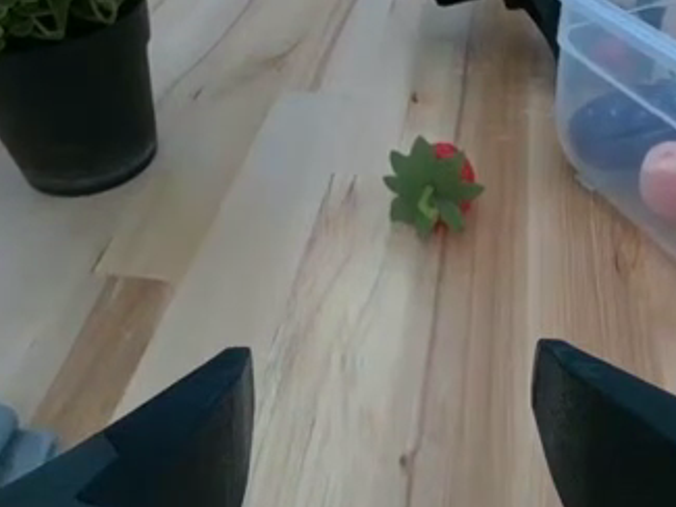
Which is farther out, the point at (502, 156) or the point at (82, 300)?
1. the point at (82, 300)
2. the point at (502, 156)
2. the point at (502, 156)

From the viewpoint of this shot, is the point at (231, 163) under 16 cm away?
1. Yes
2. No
2. No

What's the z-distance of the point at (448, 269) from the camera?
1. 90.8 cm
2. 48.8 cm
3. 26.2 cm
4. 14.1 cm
3. 26.2 cm

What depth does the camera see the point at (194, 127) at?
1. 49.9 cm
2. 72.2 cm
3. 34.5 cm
3. 34.5 cm

